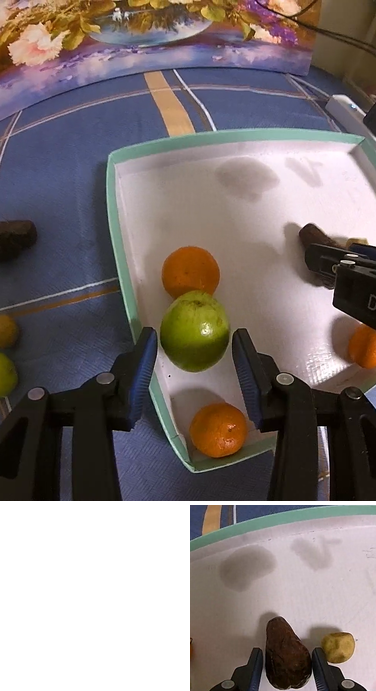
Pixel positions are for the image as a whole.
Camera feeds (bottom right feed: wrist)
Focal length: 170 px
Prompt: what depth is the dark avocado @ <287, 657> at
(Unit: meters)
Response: Approx. 0.107m.

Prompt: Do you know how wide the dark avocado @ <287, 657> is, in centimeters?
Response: Approx. 3.1cm.

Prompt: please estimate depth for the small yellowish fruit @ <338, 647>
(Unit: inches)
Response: Approx. 4.4in.

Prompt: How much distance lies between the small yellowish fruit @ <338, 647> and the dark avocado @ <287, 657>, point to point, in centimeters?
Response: Approx. 3.6cm.

